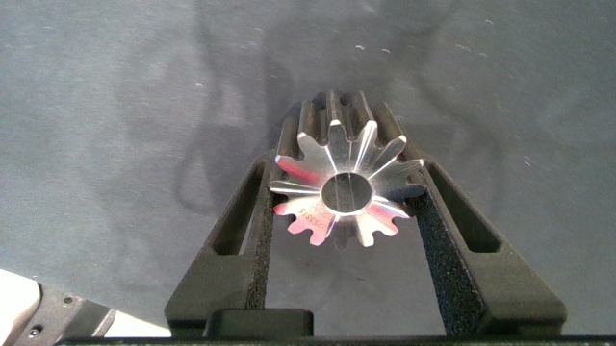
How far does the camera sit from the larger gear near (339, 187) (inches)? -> That's 4.0 inches.
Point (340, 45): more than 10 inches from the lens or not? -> No
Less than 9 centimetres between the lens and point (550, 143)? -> No
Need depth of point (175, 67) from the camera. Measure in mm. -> Point (175, 67) sits about 115 millimetres away.
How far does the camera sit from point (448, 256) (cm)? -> 8.1 centimetres or so.
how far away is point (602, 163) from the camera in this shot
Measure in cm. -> It's roughly 14.0 centimetres from the lens.
